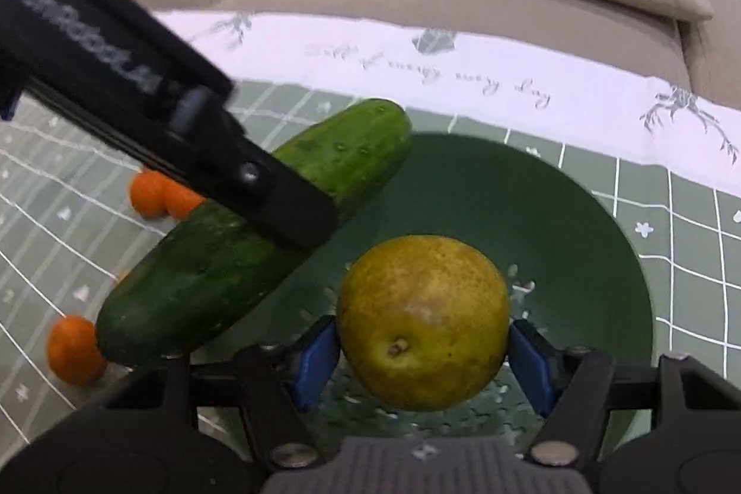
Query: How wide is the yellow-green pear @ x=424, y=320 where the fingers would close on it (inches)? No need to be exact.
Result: 2
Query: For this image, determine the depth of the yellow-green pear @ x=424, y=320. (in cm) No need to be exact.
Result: 11
